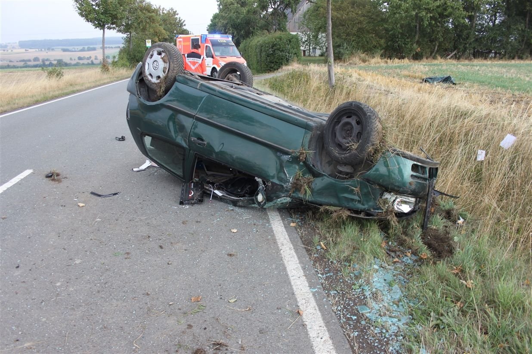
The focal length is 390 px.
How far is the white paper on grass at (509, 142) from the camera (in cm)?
519.9
